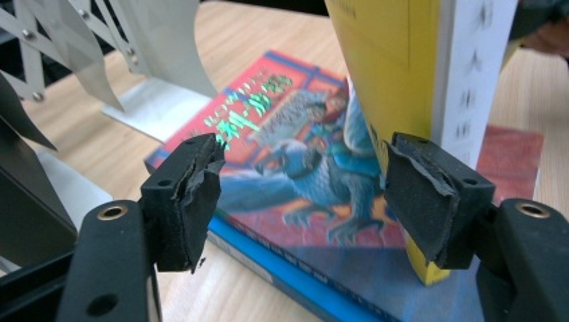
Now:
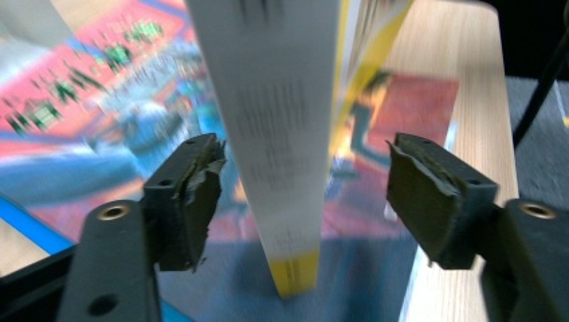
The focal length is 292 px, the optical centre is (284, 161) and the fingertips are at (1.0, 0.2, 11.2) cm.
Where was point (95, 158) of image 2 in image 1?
[262, 180]
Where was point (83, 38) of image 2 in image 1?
[234, 88]
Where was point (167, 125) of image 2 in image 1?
[310, 158]
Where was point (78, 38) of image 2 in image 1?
[230, 88]
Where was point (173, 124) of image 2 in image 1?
[315, 158]
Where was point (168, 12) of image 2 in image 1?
[294, 67]
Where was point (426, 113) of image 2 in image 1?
[515, 160]
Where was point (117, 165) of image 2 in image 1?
[280, 186]
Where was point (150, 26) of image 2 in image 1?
[282, 78]
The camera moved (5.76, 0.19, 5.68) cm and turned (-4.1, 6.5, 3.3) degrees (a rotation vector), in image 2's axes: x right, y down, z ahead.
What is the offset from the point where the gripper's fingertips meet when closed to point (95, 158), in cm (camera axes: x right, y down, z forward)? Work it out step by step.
Same point in image 1: (262, 180)
Lens distortion: small
Without the rotation = (262, 180) rotated by (4.1, -6.5, -3.3) degrees = (229, 161)
Disparity in x = 229 − 95 = 134 px
Pixels from centre = 229 − 284 = -55 px
Depth = (focal length × move right − pixels from centre × move ahead) / disparity = (292 × 5.76 − (-55) × 5.68) / 134 = (1681.92 − (-312.4)) / 134 = 1994.32 / 134 = 14.9 cm
Right of the camera = (x − centre x) × depth / focal length = (95 − 284) × 14.9 / 292 = -9.6 cm
Down from the camera = (y − centre y) × depth / focal length = (158 − 161) × 14.9 / 292 = -0.2 cm
Offset = (right, down, depth) − fingertips = (-9.6, -0.2, 14.9) − (1.0, 0.2, 11.2) = (-10.6, -0.4, 3.7) cm
Between the fingers? no
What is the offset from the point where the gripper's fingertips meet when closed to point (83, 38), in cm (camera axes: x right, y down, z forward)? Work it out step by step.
Same point in image 1: (234, 88)
Lens distortion: small
Without the rotation = (234, 88) rotated by (4.1, -6.5, -3.3) degrees = (193, 67)
Disparity in x = 193 − 83 = 110 px
Pixels from centre = 193 − 284 = -91 px
Depth = (focal length × move right − pixels from centre × move ahead) / disparity = (292 × 5.76 − (-91) × 5.68) / 110 = (1681.92 − (-516.88)) / 110 = 2198.8 / 110 = 20.0 cm
Right of the camera ≈ -13.9 cm
Down from the camera ≈ -8.5 cm
Offset = (right, down, depth) − fingertips = (-13.9, -8.5, 20.0) − (1.0, 0.2, 11.2) = (-14.9, -8.7, 8.8) cm
Between the fingers? no
